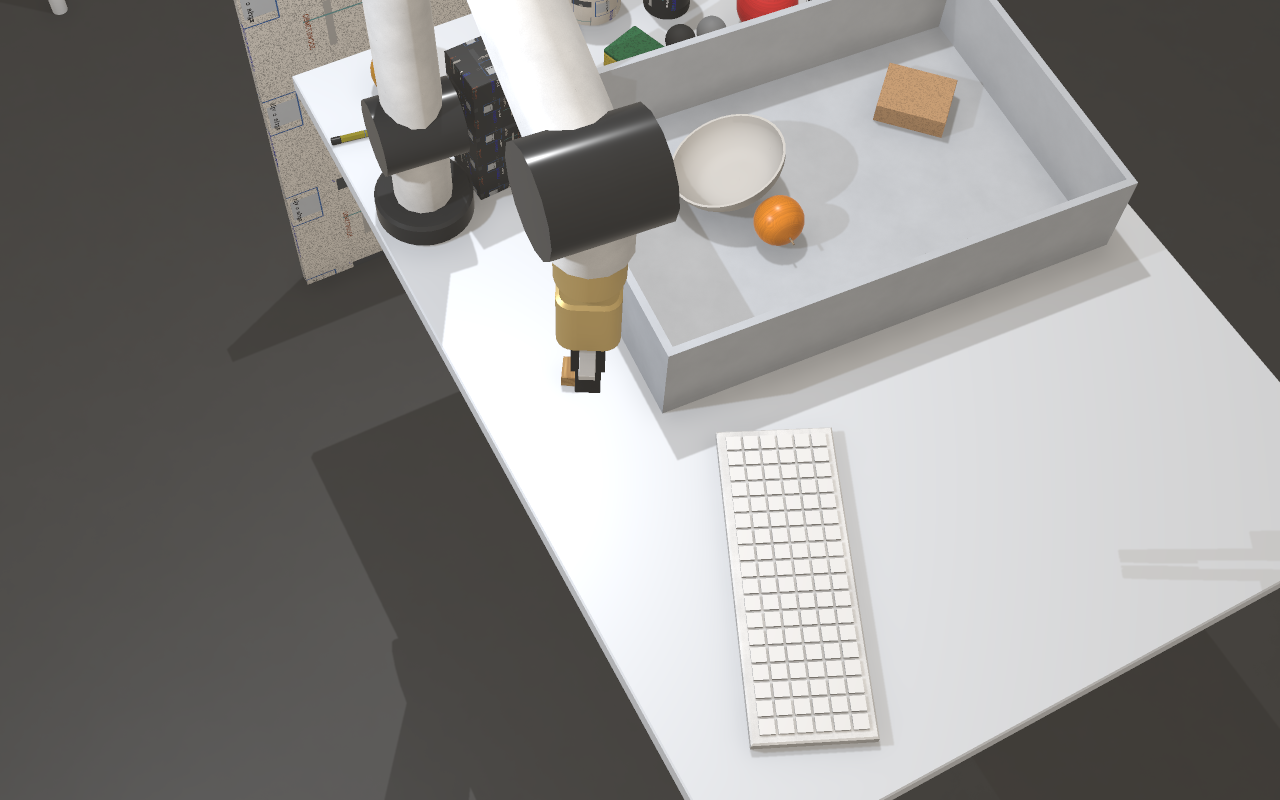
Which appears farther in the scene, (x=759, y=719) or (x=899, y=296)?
(x=899, y=296)

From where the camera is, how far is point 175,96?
2844 mm

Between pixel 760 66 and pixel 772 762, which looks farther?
pixel 760 66

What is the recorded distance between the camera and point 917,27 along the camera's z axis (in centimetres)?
203.3

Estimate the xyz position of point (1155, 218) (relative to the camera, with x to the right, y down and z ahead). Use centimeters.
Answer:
(93.4, -32.9, 279.6)

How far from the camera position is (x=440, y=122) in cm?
170.2

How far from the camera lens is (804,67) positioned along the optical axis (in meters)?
2.00

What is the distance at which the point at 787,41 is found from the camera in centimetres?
193.6

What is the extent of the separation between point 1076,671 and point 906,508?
24.5 cm

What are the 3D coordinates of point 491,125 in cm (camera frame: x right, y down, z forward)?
(-17.1, -31.6, 177.4)

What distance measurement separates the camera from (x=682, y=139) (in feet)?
6.35

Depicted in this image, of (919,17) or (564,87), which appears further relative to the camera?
(919,17)

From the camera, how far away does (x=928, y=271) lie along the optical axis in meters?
1.73

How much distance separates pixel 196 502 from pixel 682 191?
1020 mm

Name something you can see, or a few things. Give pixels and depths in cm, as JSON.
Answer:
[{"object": "box", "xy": [915, 100], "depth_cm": 194.6}, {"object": "bowl", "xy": [729, 162], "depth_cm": 190.5}]

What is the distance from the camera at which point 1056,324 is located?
1820mm

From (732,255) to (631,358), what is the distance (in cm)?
19.0

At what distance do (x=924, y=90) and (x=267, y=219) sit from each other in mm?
1268
